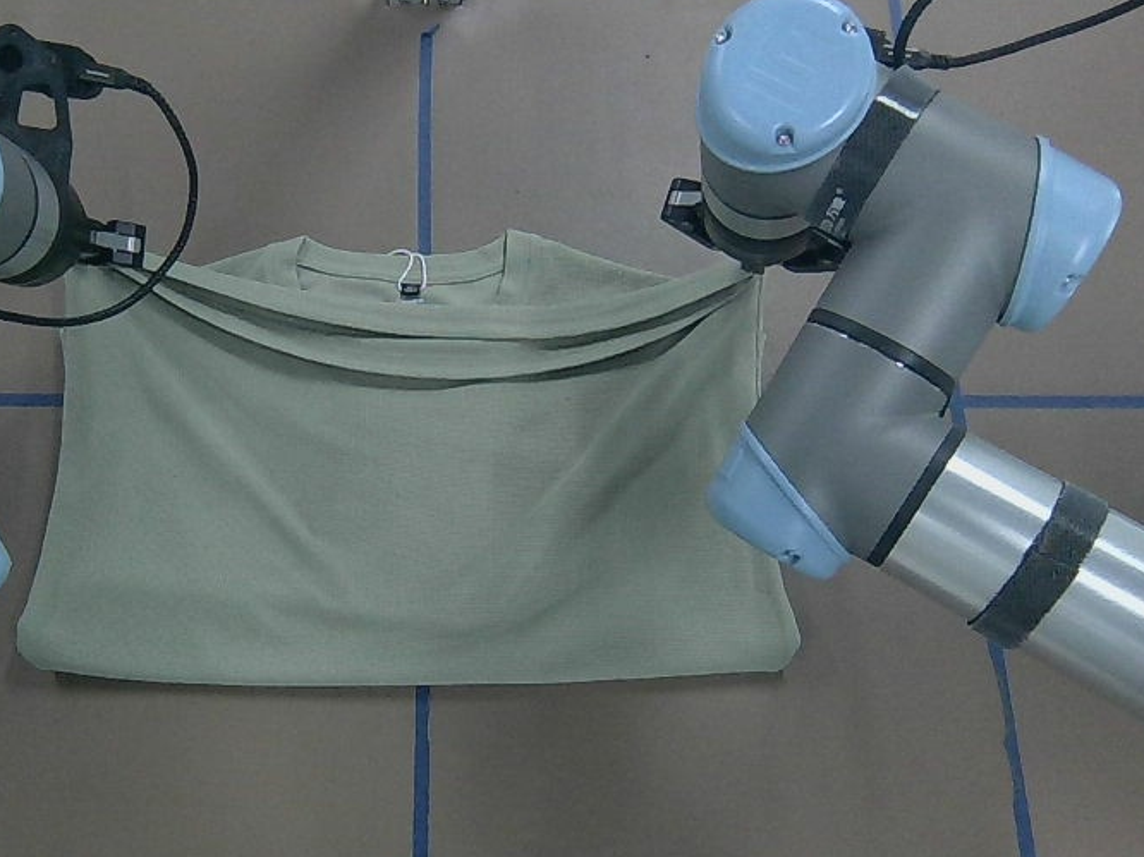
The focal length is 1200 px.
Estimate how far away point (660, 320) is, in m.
0.888
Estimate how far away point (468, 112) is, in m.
0.990
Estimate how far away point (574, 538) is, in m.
0.846
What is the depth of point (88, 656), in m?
0.809
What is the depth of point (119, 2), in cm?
102.9
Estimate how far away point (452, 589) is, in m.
0.832
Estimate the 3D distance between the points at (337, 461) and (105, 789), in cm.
27.5
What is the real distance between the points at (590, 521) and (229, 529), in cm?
25.2
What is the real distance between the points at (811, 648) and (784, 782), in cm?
9.5
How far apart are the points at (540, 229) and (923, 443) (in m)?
0.479
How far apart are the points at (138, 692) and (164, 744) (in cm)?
4.1
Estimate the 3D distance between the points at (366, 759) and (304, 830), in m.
0.061
